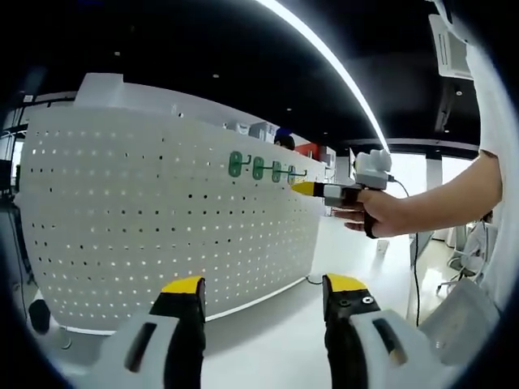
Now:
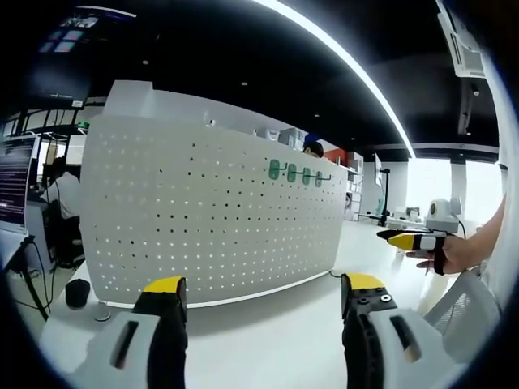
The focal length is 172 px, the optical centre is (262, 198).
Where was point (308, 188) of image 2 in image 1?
[281, 186]
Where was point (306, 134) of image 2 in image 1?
[278, 128]
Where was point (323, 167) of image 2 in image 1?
[296, 161]
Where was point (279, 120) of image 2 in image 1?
[250, 114]
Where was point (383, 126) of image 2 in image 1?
[357, 121]
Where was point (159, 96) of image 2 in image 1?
[129, 89]
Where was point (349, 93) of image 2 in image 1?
[324, 87]
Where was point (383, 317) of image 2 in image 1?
on the gripper
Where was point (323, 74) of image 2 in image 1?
[299, 68]
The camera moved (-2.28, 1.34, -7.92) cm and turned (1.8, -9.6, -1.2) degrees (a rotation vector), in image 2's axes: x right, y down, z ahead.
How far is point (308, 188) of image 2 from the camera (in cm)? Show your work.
Same point in image 1: (281, 186)
Lens distortion: small
Corrected for the turn = (281, 186) rotated by (-1.8, 9.6, 1.2) degrees = (311, 192)
Parallax in y = 192 - 188 = 4 px, too small to triangulate
Estimated depth: about 44.0 cm
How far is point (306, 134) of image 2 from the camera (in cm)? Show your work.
Same point in image 1: (278, 128)
Lens distortion: small
Corrected for the turn = (278, 128) rotated by (-1.8, 9.6, 1.2) degrees = (309, 133)
Parallax in x = 309 - 306 = 3 px, too small to triangulate
Estimated depth: about 381.3 cm
